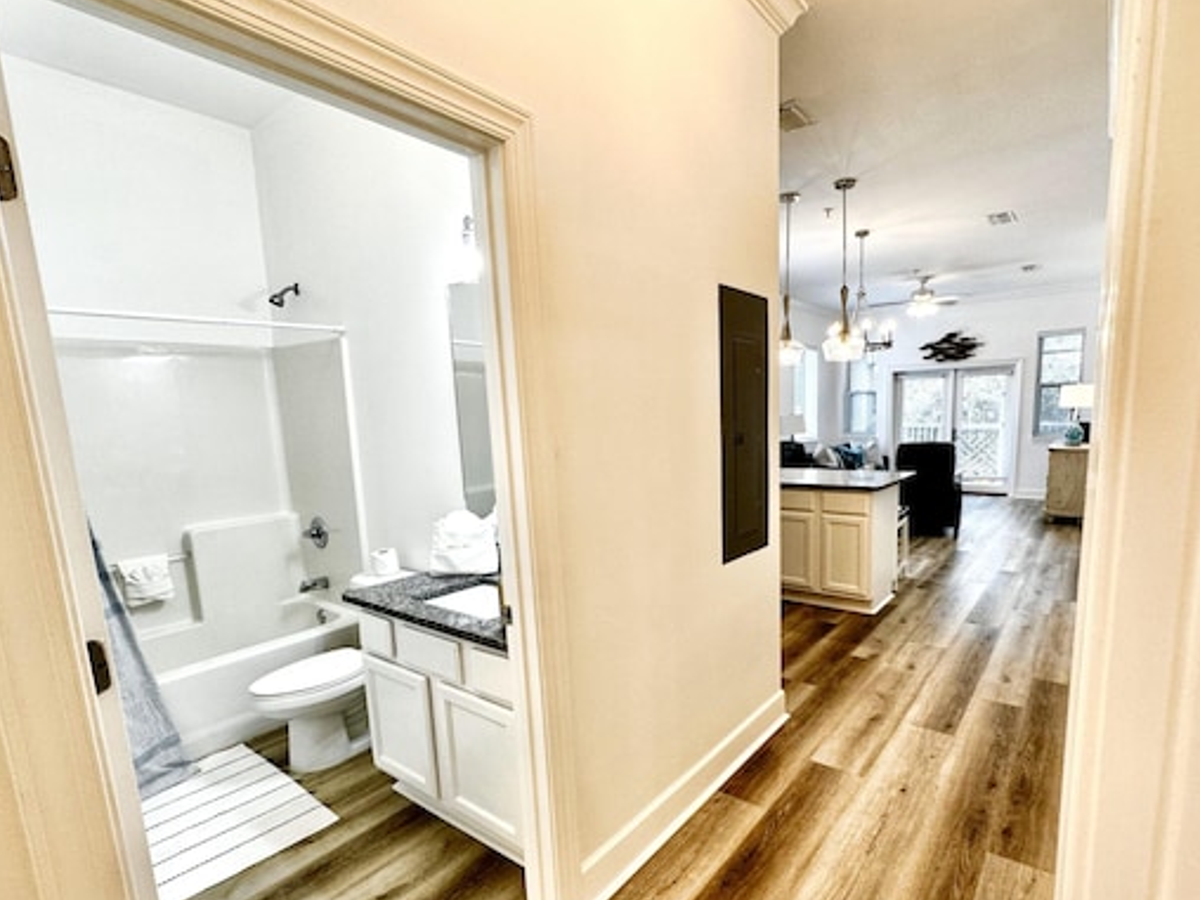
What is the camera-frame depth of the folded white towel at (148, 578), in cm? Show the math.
Edge pixels: (120, 587), (173, 576)
Real size parallel to the image plane ≈ 26.2 cm
Size in pixels = √((173 − 120)² + (587 − 576)²) = 54 px
Focal length ≈ 610 px
Depth = focal length × real size / size in pixels = 610 × 26.2 / 54 = 296.0 cm
